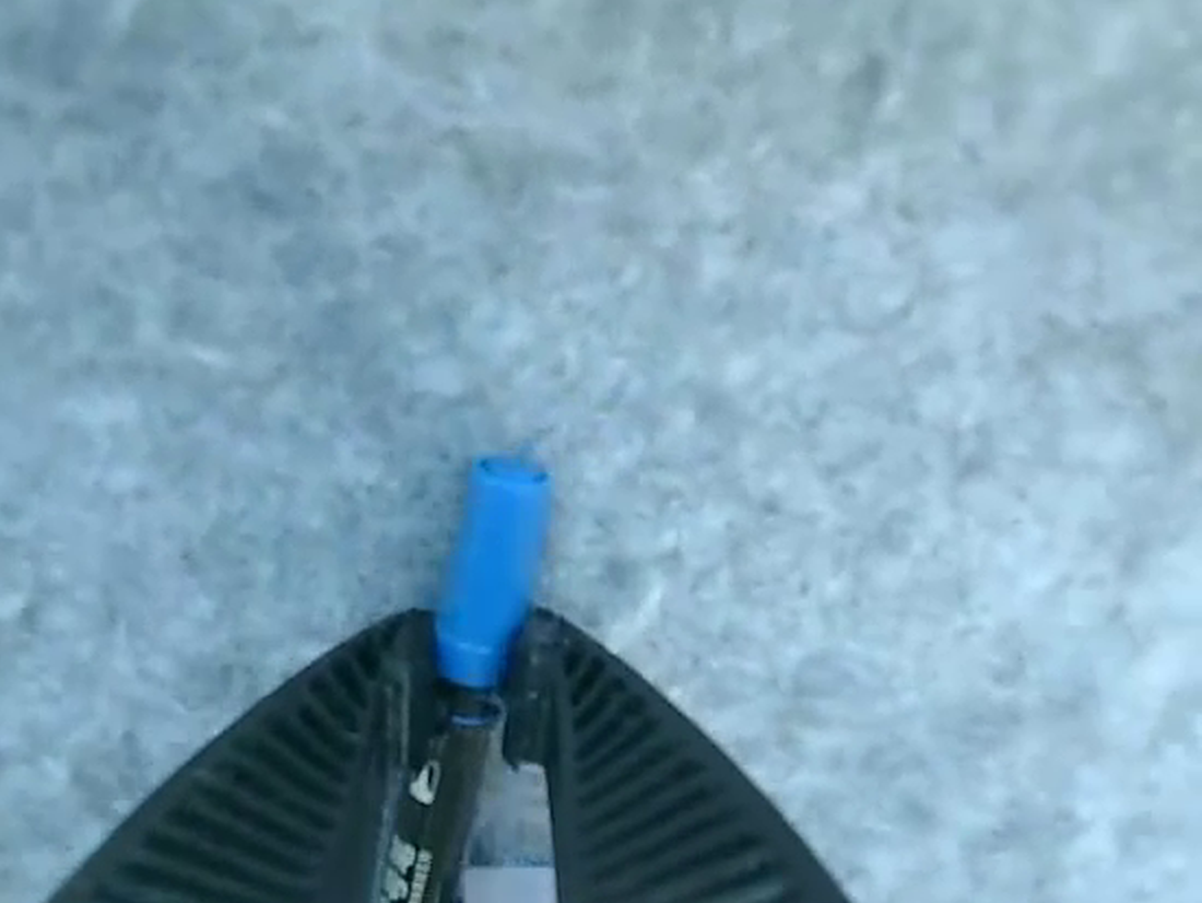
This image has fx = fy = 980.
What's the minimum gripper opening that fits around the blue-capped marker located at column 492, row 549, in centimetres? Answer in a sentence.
The blue-capped marker located at column 492, row 549 is roughly 1.0 cm across.
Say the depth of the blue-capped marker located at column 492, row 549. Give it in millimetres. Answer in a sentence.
The range from the camera to the blue-capped marker located at column 492, row 549 is 110 mm.
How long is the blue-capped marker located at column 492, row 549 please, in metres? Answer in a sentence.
End to end, the blue-capped marker located at column 492, row 549 spans about 0.027 m.
